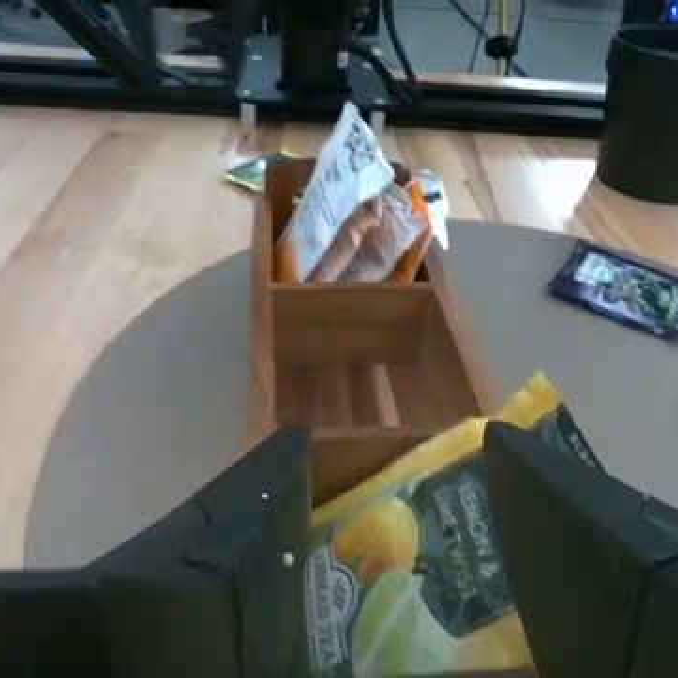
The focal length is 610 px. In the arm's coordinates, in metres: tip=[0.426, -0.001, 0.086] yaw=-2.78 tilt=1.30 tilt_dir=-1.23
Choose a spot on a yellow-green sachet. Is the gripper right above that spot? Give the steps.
Yellow-green sachet: at (430, 547)
Spot straight below the gripper: (370, 629)
Offset right in the picture ≈ 0.015 m
Offset up in the picture ≈ 0.016 m
Picture right, in the arm's axes = (cos(yaw), sin(yaw)) = (cos(-2.78), sin(-2.78)) = (-0.935, -0.354)
Picture up, in the arm's axes = (-sin(yaw), cos(yaw)) = (0.354, -0.935)
Move = offset right * picture right + offset up * picture up = 0.015 * (-0.935, -0.354) + 0.016 * (0.354, -0.935) = (-0.008, -0.020) m
Target = tip + move = (0.426, -0.001) + (-0.008, -0.020) = (0.418, -0.021) m
Length of the move = sqrt((-0.008)^2 + (-0.020)^2) = 0.022 m
Lined up (within 0.02 m)? 0.022 >= 0.02, so no
